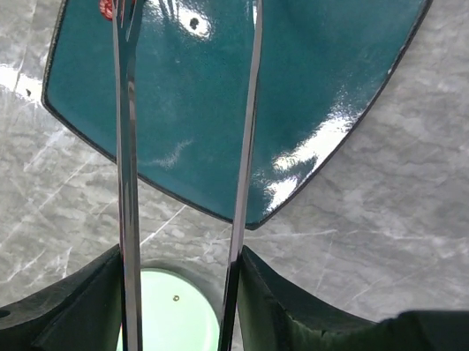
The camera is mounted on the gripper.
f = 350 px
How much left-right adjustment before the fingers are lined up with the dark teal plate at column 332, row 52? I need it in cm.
Right: 8.4cm.
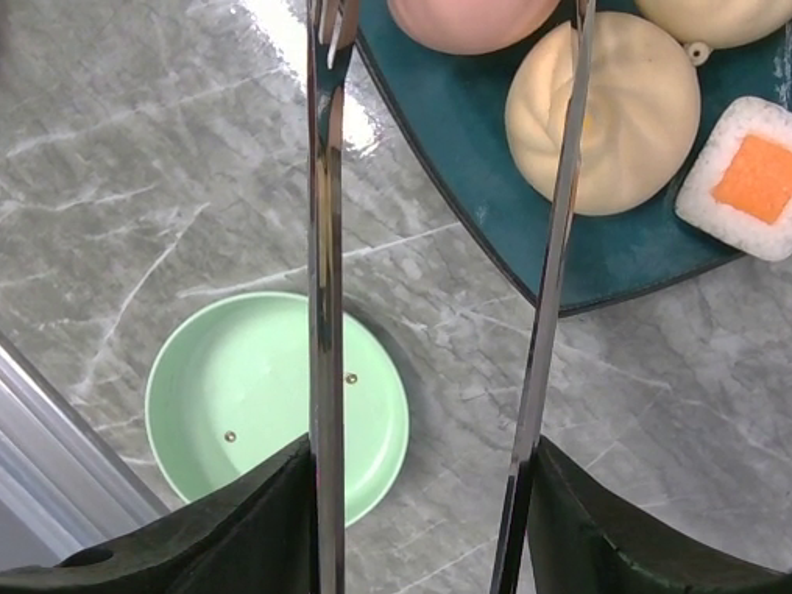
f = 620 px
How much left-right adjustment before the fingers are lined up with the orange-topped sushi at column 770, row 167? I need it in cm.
Right: 10.3cm.
